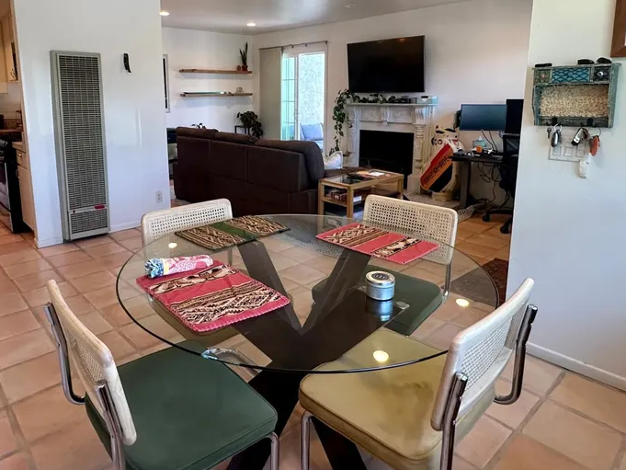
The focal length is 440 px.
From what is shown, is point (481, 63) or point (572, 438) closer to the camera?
point (572, 438)

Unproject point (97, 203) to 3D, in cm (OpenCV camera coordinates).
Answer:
(-200, -30, 392)

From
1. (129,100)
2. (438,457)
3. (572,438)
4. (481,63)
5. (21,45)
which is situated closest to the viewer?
(438,457)

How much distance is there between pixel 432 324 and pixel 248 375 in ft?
2.50

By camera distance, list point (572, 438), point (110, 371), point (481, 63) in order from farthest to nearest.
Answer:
point (481, 63)
point (572, 438)
point (110, 371)

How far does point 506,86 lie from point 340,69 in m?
2.33

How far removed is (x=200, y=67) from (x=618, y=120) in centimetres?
622

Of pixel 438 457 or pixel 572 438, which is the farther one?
pixel 572 438

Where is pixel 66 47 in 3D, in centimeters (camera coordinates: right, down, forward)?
(-209, -159, 336)

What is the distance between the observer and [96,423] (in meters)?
1.26

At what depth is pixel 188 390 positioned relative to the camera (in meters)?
1.42

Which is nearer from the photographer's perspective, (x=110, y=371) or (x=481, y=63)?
(x=110, y=371)

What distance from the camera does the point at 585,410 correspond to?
2181 mm

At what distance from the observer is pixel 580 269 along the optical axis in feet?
7.48

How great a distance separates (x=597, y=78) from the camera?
1938 mm

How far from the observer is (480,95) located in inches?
204

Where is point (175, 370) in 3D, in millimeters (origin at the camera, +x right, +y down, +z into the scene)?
(-460, 425, 1500)

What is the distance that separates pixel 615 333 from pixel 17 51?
4.26 meters

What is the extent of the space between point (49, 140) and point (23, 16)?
1011 mm

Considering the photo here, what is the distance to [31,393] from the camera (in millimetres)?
2041

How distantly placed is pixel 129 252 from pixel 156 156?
114 cm

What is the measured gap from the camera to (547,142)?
219cm

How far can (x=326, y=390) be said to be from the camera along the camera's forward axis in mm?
1425
